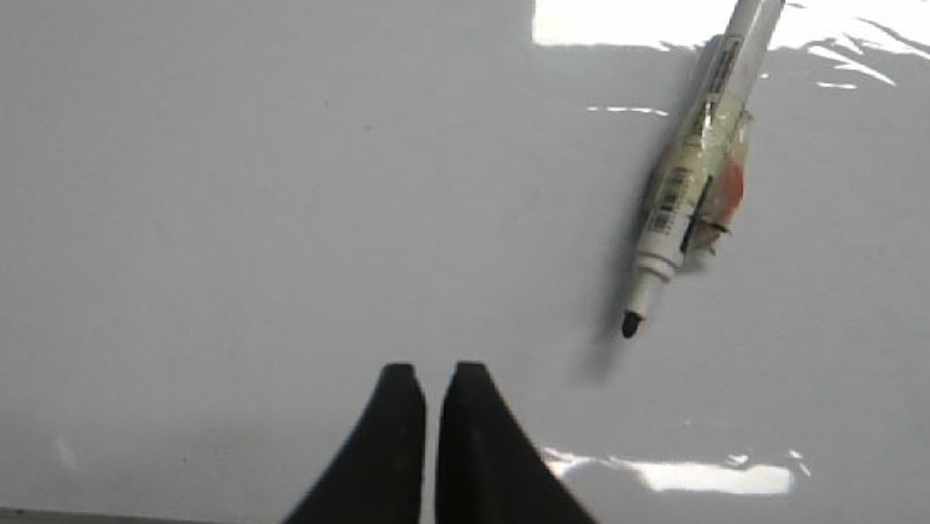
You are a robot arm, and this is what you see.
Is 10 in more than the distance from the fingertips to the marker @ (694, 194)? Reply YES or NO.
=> YES.
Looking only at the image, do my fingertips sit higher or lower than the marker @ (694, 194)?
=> Lower.
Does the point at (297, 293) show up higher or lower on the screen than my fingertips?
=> Higher.
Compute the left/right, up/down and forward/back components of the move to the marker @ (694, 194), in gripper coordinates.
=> Right: 3.3 in; down: 1.0 in; forward: 5.9 in.
